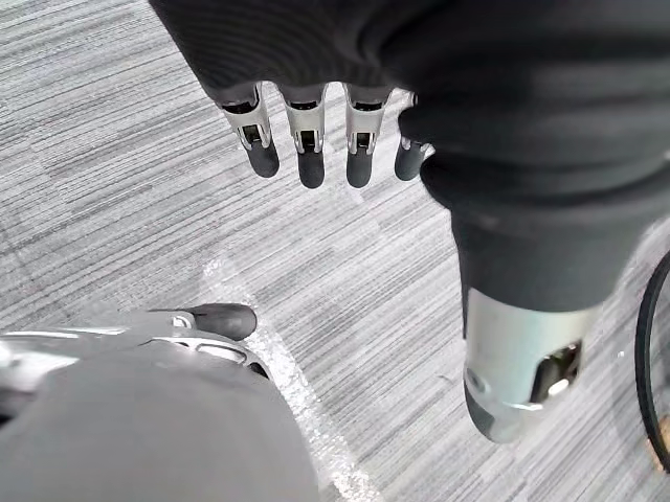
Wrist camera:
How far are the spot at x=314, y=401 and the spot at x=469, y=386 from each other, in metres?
0.546
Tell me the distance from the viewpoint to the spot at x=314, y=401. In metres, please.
0.586
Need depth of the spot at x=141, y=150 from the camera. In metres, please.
0.557
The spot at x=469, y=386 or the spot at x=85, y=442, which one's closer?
spot at x=469, y=386
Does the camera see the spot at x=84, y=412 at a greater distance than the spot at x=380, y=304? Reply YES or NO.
NO.
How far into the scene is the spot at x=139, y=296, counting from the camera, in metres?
0.529
